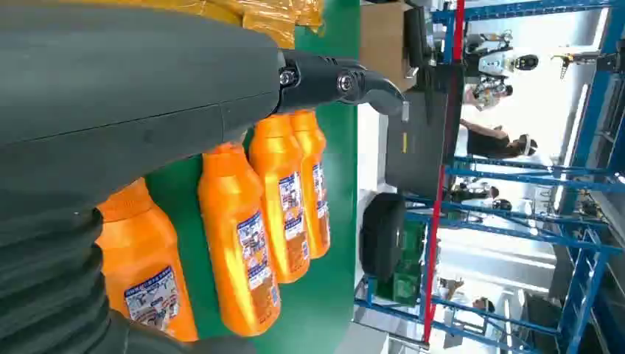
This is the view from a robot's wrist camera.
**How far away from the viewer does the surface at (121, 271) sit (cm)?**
25.1 cm

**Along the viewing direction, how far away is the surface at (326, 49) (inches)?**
24.9 in

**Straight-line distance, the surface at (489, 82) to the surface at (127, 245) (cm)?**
384.7 cm

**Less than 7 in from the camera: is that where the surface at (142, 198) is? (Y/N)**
N

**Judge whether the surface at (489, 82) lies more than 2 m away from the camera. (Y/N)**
Y

